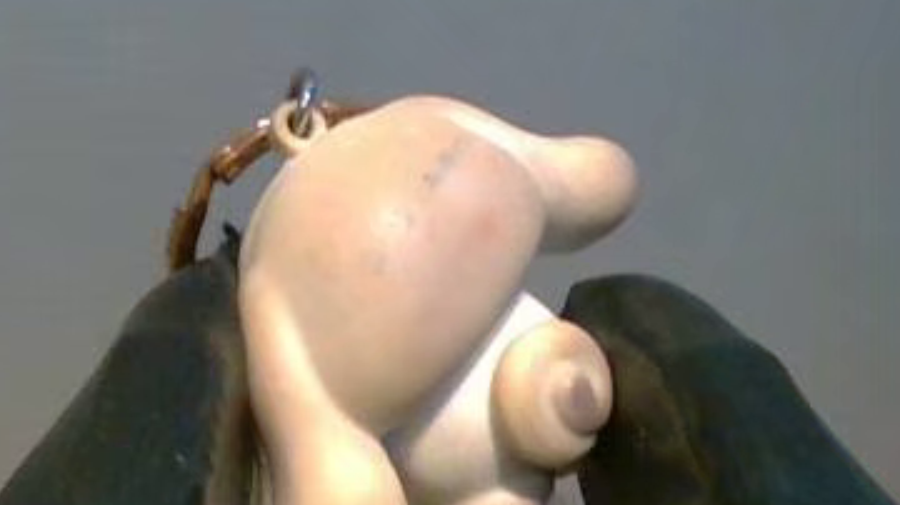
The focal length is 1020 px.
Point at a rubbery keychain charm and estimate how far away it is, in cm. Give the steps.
Position in the image: (406, 336)
Edge pixels: (246, 337), (609, 379)
Span in the image = √((609 - 246)² + (379 - 337)²) = 365 px
Physical span ≈ 3.0 cm
Depth = focal length × physical span / span in the image = 1020 × 3.0 / 365 = 8.4 cm
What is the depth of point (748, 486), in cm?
6.6
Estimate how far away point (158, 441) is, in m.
0.07
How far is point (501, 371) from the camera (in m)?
0.09
